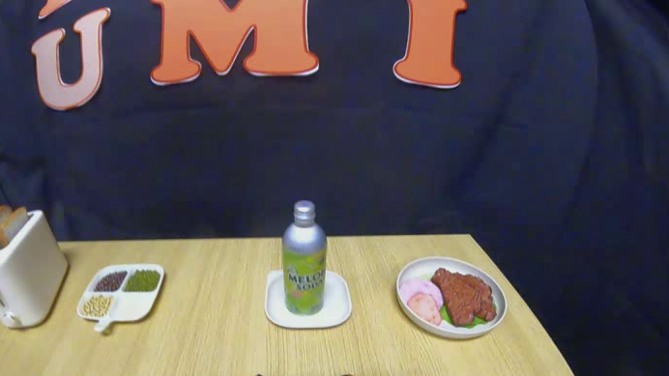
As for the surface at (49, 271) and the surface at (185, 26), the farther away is the surface at (185, 26).
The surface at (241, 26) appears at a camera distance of 55.7 cm.
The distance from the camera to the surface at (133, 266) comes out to 53.6 cm.
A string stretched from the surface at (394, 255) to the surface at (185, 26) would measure 72.1 cm.
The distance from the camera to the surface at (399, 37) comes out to 58.4 cm.
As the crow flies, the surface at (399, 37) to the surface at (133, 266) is 76.8 cm.
